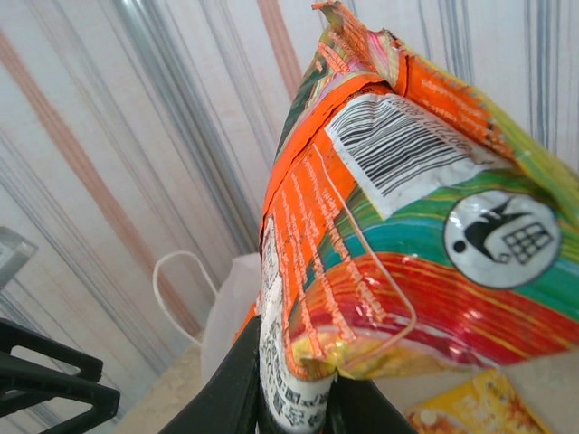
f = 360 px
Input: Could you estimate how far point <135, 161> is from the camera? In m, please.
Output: 0.732 m
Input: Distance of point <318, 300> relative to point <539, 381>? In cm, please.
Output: 56.9 cm
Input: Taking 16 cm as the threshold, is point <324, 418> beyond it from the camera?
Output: No
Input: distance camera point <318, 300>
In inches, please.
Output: 2.4 in
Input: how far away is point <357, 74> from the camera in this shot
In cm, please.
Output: 9.0 cm
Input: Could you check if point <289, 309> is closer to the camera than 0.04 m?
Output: No
